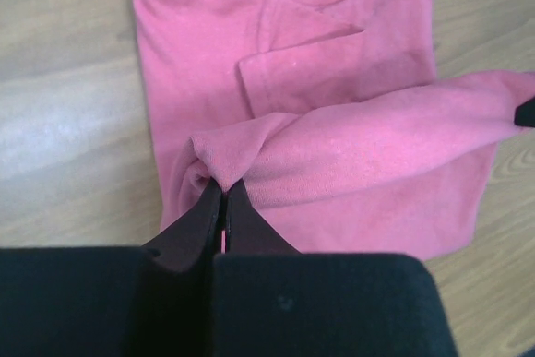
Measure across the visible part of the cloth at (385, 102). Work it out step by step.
Real size ≈ 24.9 cm
Edge pixels: (146, 95), (515, 106)
Apparent size = sqrt((515 - 146)^2 + (106 - 95)^2) = 369 px
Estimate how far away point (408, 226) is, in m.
0.308
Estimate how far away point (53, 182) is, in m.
0.238
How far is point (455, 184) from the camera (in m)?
0.321
